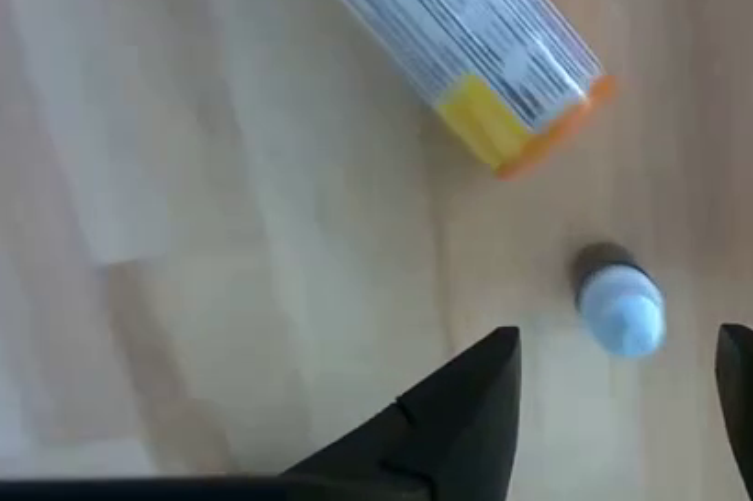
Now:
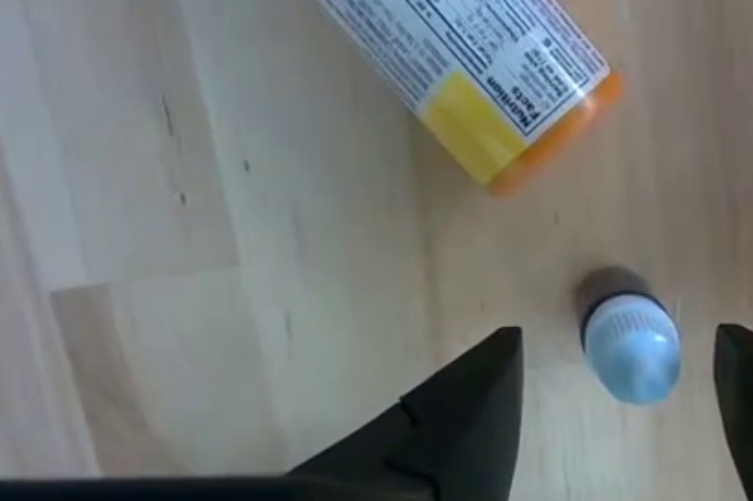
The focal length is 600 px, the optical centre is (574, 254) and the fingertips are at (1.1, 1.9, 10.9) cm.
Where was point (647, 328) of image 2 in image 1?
[634, 293]
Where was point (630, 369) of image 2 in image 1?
[620, 327]
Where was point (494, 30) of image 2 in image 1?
[505, 37]
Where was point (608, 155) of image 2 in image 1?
[601, 143]
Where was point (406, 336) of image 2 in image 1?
[419, 308]
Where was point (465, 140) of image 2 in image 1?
[477, 131]
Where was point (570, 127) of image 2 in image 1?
[570, 120]
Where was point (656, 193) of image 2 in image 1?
[644, 177]
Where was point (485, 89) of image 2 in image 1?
[497, 88]
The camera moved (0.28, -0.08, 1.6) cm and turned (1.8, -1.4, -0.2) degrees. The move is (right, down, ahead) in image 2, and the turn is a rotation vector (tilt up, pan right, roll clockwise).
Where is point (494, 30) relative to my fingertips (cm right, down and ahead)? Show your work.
In image 1: (505, 37)
Lens distortion: small
With the camera's turn undone = (505, 37) rotated by (-1.8, 1.4, 0.2) degrees = (521, 58)
Shift in y = 58 - 30 = 28 px
Pixels from centre = 58 - 254 = -196 px
Depth = (focal length * move down - pixels from centre * move ahead) / shift = (600 * (-0.08) - (-196) * 1.6) / 28 = (-48 - (-313.6)) / 28 = 265.6 / 28 = 9.5 cm
Right of the camera = (x - centre x) * depth / focal length = (494 - 574) * 9.5 / 600 = -1.3 cm
Down from the camera = (y - centre y) * depth / focal length = (30 - 254) * 9.5 / 600 = -3.5 cm
From the fingertips = (right, down, depth) - fingertips = (-1.3, -3.5, 9.5) - (1.1, 1.9, 10.9) = (-2.4, -5.4, -1.4) cm
Is that point where the fingertips would close? no
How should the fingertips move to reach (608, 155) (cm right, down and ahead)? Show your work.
In image 1: (601, 143)
Lens distortion: small
With the camera's turn undone = (601, 143) rotated by (-1.8, 1.4, 0.2) degrees = (616, 162)
Shift in x = 616 - 608 = 8 px, too small to triangulate
Estimated depth ~ 13.7 cm
Right of the camera = (x - centre x) * depth / focal length = (608 - 574) * 13.7 / 600 = 0.8 cm
Down from the camera = (y - centre y) * depth / focal length = (155 - 254) * 13.7 / 600 = -2.3 cm
From the fingertips = (right, down, depth) - fingertips = (0.8, -2.3, 13.7) - (1.1, 1.9, 10.9) = (-0.3, -4.2, 2.8) cm
Is that point where the fingertips would close? no
